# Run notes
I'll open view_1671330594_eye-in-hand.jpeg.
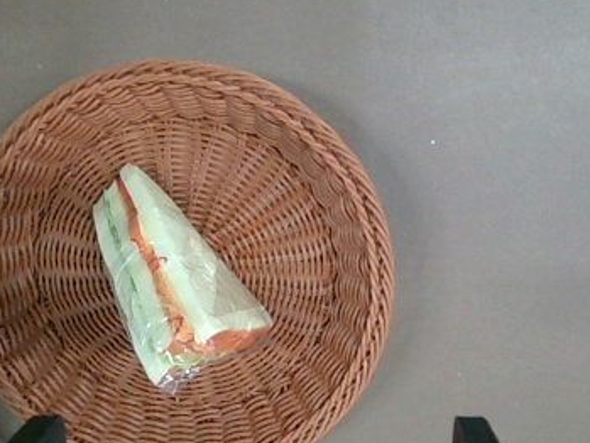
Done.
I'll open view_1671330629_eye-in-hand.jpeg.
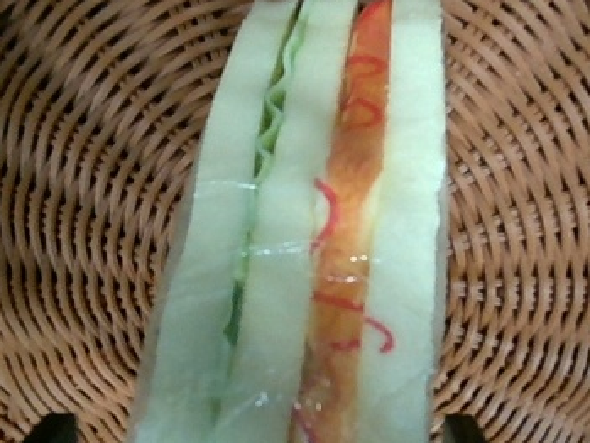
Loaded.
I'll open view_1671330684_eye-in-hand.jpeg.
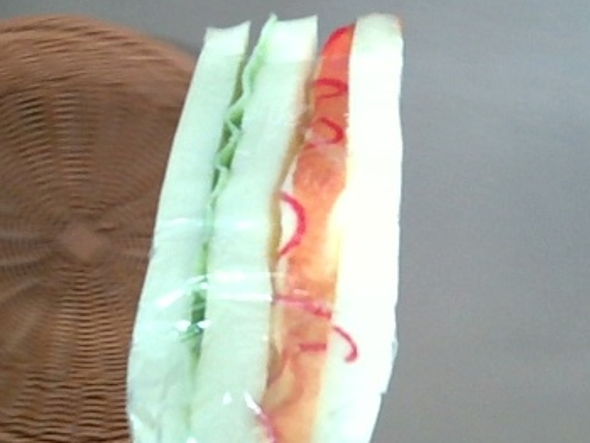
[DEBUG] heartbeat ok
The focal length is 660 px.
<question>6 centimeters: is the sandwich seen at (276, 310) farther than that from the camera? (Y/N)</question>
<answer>Y</answer>
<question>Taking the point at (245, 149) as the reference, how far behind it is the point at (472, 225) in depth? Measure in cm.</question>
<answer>31.7</answer>
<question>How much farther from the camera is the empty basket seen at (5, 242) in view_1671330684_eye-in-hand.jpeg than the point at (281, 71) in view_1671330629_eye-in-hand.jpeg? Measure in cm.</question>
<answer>30.8</answer>
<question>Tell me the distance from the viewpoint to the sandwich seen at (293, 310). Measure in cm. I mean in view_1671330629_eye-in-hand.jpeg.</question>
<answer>11.6</answer>
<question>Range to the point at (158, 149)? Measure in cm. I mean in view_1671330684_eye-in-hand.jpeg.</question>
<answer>43.4</answer>
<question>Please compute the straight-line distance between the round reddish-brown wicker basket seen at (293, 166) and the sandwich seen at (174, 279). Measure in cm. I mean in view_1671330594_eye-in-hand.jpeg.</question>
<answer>12.7</answer>
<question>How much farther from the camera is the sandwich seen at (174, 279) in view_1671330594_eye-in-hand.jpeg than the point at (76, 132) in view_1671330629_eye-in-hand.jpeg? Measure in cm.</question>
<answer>20.0</answer>
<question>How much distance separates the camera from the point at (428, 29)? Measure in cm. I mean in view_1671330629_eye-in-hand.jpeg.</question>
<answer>14.7</answer>
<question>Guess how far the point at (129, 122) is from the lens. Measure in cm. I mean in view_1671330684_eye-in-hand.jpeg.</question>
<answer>43.2</answer>
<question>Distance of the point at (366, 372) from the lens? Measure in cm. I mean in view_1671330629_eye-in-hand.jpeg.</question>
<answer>11.1</answer>
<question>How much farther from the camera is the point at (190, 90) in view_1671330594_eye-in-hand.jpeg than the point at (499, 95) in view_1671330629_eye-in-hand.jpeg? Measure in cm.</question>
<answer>25.1</answer>
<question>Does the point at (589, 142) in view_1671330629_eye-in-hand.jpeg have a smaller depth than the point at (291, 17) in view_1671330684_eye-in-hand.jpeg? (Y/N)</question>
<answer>Y</answer>
